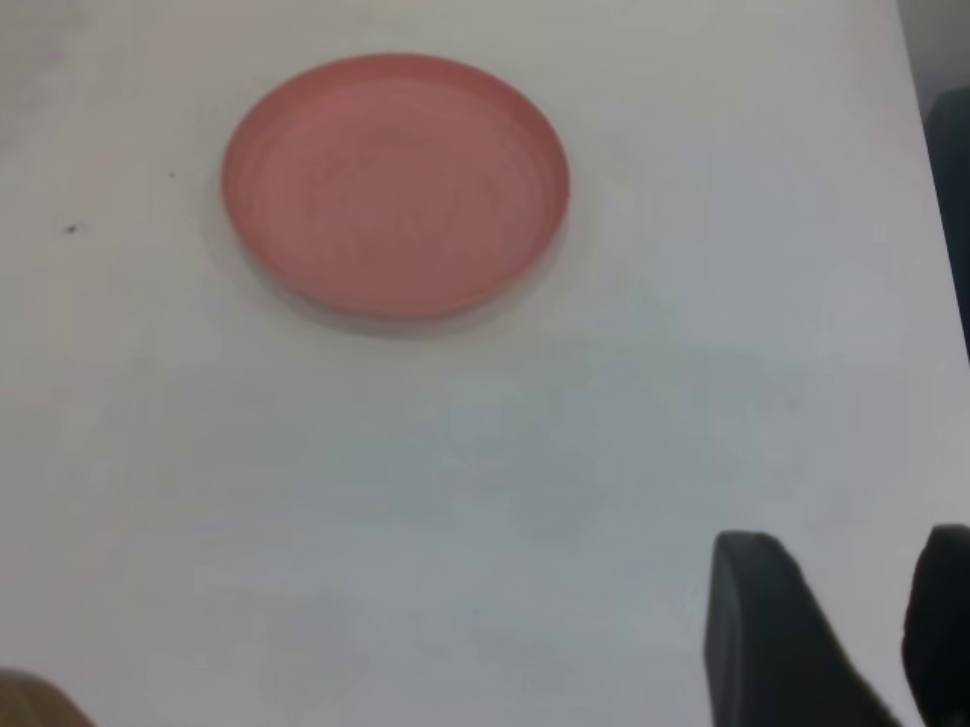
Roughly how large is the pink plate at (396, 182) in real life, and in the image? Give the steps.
True size ≈ 20.6 cm
Edge pixels: (223, 187), (569, 187)
Apparent size = 569 − 223 = 346 px
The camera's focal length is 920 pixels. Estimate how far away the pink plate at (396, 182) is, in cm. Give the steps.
Depth = focal length × true size / apparent size = 920 × 20.6 / 346 = 54.8 cm
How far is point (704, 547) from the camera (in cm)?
45.4
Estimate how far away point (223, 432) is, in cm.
47.4
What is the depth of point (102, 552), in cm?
43.8
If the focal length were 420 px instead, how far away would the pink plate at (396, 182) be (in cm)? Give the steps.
Depth = focal length × true size / apparent size = 420 × 20.6 / 346 = 25.0 cm
